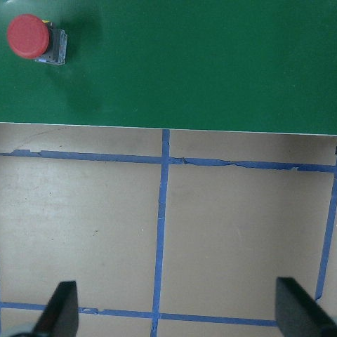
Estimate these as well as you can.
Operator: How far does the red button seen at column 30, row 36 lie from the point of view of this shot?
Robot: 300 mm
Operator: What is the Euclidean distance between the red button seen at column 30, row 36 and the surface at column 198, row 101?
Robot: 183 mm
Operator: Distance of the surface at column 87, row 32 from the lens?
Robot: 354 mm
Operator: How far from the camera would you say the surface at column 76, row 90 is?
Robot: 364 mm
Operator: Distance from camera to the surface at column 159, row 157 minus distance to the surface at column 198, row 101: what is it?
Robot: 84 mm
